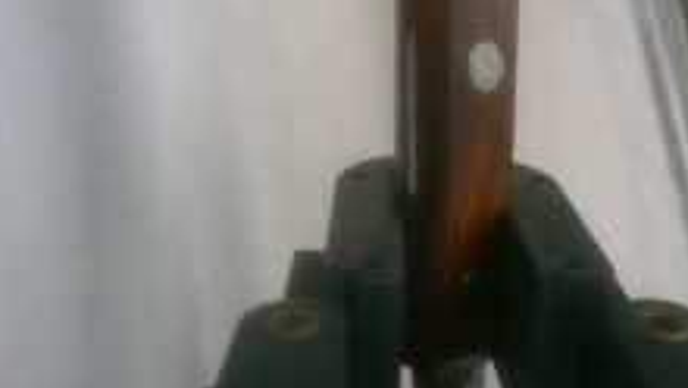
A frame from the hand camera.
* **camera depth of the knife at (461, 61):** 3.0 in
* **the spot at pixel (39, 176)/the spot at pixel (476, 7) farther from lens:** the spot at pixel (39, 176)
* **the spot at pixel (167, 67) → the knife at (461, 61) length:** 3.6 in
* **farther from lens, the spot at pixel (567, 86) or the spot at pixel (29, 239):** the spot at pixel (567, 86)
